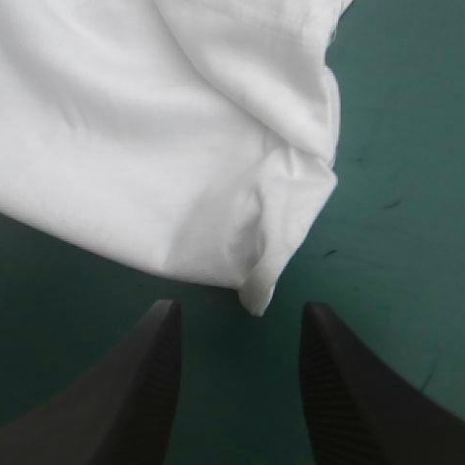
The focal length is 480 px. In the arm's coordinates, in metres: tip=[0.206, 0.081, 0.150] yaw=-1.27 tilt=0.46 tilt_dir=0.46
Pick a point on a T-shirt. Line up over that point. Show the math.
T-shirt: pixel (120, 127)
Going straight down, the gripper lands at: (250, 308)
Gap right in the picture ≈ -0.056 m
Gap up in the picture ≈ 0.073 m
Picture right, in the arm's axes = (cos(yaw), sin(yaw)) = (cos(-1.27), sin(-1.27)) = (0.296, -0.955)
Picture up, in the arm's axes = (-sin(yaw), cos(yaw)) = (0.955, 0.296)
Move = gap right × picture right + gap up × picture up = -0.056 × (0.296, -0.955) + 0.073 × (0.955, 0.296) = (0.053, 0.075) m
Target = tip + move = (0.206, 0.081) + (0.053, 0.075) = (0.259, 0.156) m
Length of the move = √(0.053² + 0.075²) = 0.092 m
Lined up to begin with (within 0.02 m)? 0.092 ≥ 0.02, so no
